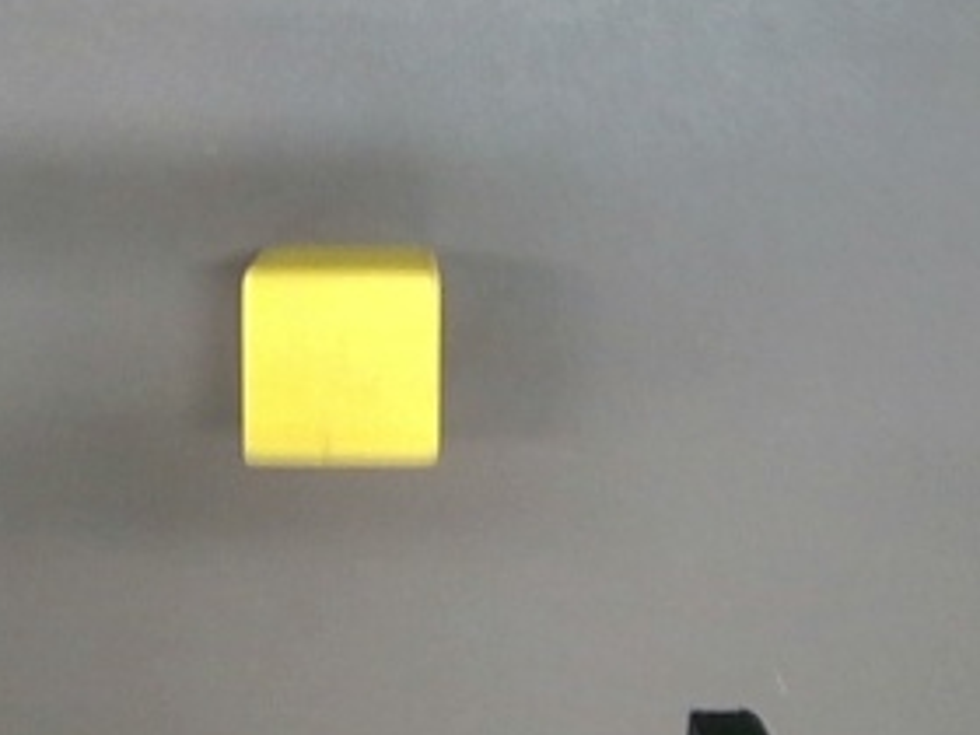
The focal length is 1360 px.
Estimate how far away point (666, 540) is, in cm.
39.3
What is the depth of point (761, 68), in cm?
37.7
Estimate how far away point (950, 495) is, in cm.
39.0
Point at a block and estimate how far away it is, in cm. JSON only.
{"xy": [341, 355], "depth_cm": 33.7}
